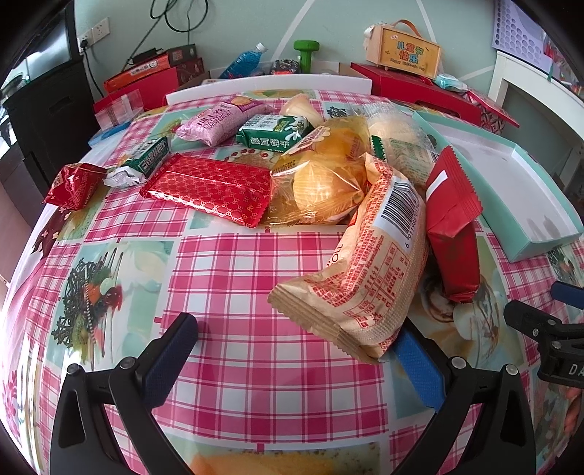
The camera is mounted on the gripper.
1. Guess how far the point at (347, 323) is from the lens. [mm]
81 millimetres.
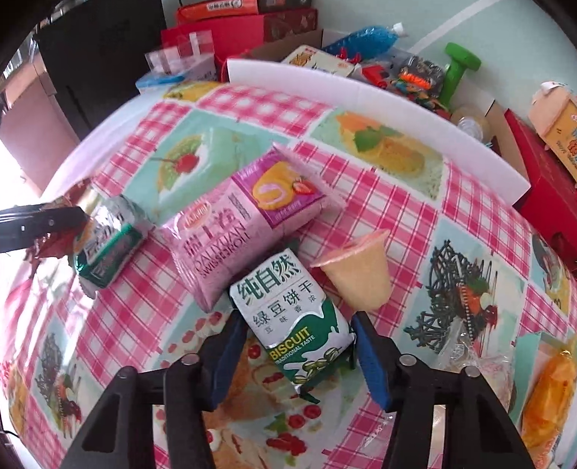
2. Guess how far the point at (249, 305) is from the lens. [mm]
111 millimetres.
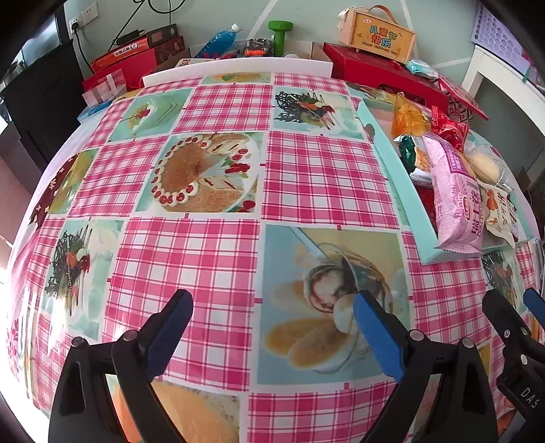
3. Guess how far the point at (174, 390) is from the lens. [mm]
102 millimetres.
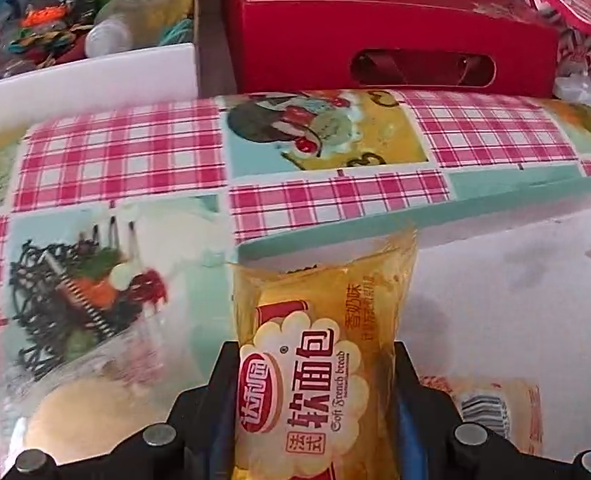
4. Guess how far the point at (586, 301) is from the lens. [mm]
202 millimetres.
